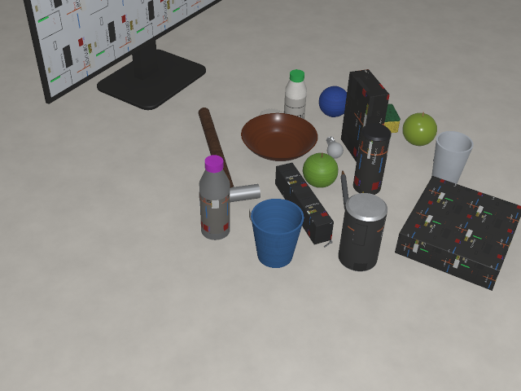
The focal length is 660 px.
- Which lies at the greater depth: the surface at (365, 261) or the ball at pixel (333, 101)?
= ball at pixel (333, 101)
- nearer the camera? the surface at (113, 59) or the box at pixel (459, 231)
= box at pixel (459, 231)
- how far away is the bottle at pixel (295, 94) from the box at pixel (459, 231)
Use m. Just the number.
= 0.44
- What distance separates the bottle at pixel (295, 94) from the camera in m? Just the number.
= 1.34
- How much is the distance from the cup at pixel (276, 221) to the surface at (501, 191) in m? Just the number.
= 0.46
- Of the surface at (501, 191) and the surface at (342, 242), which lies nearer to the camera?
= surface at (342, 242)
